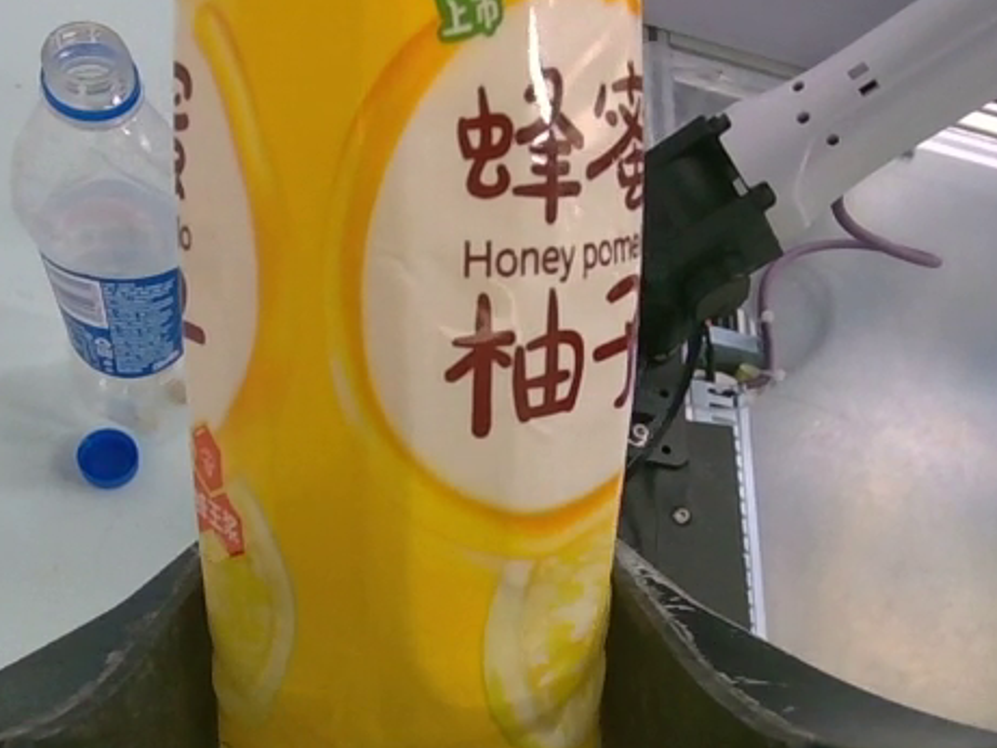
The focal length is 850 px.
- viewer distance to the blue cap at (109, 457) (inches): 17
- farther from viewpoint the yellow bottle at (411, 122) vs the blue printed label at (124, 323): blue printed label
